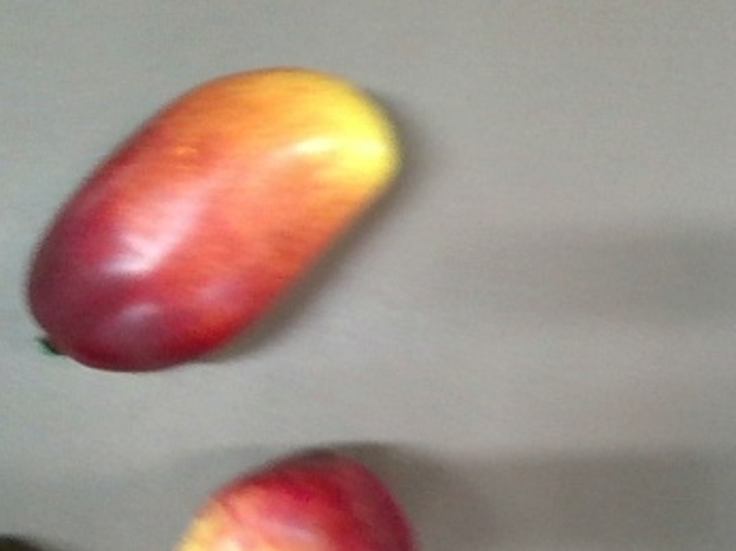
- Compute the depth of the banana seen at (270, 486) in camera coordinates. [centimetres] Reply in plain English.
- No banana in view, so I can't say.
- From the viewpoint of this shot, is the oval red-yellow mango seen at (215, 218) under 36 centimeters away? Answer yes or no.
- Yes.
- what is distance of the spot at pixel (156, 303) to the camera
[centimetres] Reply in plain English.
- About 24.8 centimeters.
